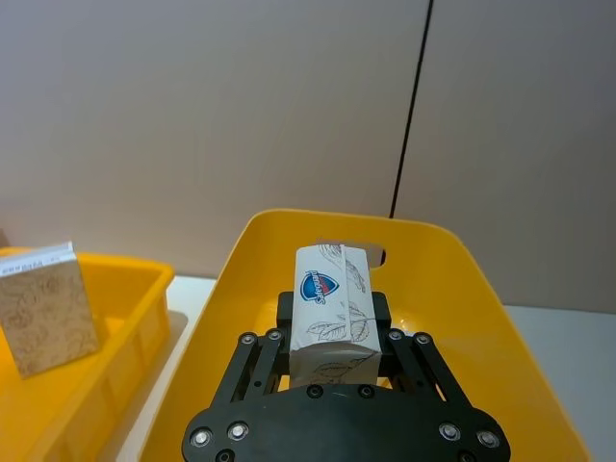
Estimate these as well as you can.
**Depth estimate for the spot at (x=62, y=398), please.
A. 8.1 inches
B. 11.9 inches
C. 17.4 inches
D. 25.5 inches**
B

**How much is the distance from the spot at (x=578, y=360) to the spot at (x=299, y=83)?
A. 27.8 inches
B. 16.3 inches**
B

**How far is the spot at (x=22, y=257) from where the picture was taken?
A. 1.4 inches
B. 11.8 inches
C. 5.8 inches
D. 2.9 inches**
B

**Who's farther from the camera here, the spot at (x=238, y=261) or the spot at (x=257, y=439)?
A. the spot at (x=238, y=261)
B. the spot at (x=257, y=439)**
A

**Does the spot at (x=228, y=201) sit beyond the 6.9 inches mark from the camera?
A. Yes
B. No**
A

**Where along the depth axis is the spot at (x=299, y=83), counting from the camera?
A. 14.2 inches
B. 7.6 inches**
A

